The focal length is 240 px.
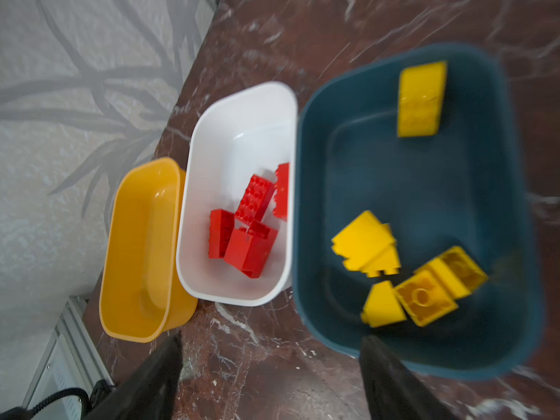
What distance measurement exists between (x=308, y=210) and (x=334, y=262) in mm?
66

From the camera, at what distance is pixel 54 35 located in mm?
370

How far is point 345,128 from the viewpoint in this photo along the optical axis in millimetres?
295

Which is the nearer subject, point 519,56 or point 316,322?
point 316,322

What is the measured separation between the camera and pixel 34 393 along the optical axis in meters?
0.502

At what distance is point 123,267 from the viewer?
0.388m

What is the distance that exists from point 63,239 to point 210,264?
1.268 ft

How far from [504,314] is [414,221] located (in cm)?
9.3

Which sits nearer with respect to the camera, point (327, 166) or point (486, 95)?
point (486, 95)

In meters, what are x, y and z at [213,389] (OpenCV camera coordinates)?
(-0.089, 0.224, 0.309)

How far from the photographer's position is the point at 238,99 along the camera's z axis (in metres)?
0.314

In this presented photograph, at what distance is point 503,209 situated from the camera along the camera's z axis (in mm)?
183

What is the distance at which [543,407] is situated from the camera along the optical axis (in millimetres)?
186

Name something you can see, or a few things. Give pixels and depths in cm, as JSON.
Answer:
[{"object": "white tub", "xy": [242, 120], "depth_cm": 34.9}, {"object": "dark teal tub", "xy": [413, 174], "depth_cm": 25.5}]

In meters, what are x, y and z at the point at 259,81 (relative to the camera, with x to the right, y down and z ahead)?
(-0.036, -0.199, 0.392)

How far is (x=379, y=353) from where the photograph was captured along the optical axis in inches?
3.15

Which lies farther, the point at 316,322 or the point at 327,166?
the point at 327,166

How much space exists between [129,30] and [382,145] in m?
0.511
